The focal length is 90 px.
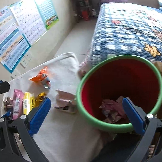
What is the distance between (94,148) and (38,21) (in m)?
1.28

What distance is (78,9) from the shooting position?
1703mm

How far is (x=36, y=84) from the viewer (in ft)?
1.30

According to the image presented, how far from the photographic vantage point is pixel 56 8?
3.558ft

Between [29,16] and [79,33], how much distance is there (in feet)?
3.29

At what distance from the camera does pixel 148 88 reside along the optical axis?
23.3cm

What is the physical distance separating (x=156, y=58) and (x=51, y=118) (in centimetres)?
48.1

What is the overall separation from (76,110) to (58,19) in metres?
1.53

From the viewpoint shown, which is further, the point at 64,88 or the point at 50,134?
the point at 64,88

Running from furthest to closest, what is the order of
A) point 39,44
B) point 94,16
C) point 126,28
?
point 94,16, point 39,44, point 126,28

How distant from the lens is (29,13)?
0.66 m

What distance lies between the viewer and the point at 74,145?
0.22m

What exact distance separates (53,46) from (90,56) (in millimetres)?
1097

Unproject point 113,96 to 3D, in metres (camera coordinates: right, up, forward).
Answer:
(0.135, -0.065, 0.350)

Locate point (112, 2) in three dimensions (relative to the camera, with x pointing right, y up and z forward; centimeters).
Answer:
(57.3, 147.6, 110.0)

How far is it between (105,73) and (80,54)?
0.87 metres

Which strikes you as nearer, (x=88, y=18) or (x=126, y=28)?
(x=126, y=28)

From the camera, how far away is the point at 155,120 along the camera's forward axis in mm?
52

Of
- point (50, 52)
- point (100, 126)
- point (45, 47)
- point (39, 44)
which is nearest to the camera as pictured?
point (100, 126)

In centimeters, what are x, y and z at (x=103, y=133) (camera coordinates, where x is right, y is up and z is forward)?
(6.2, -15.6, 22.3)

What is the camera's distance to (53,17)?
3.593 feet

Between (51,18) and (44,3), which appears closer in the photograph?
(44,3)

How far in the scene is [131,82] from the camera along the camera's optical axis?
30.6 centimetres
